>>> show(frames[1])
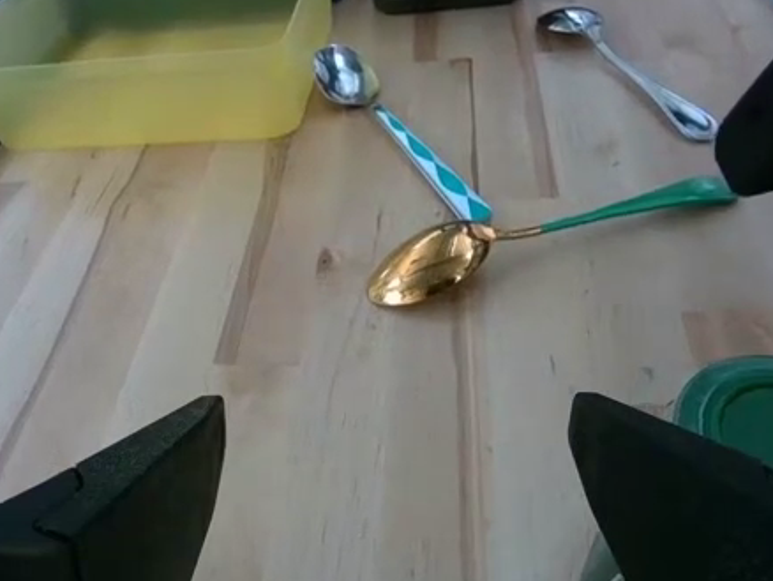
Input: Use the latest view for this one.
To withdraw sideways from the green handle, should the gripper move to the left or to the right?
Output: left
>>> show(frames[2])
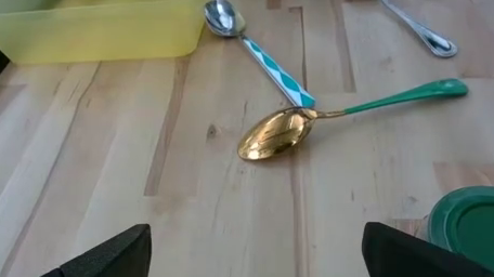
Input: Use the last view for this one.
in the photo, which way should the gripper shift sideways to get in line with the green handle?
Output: right
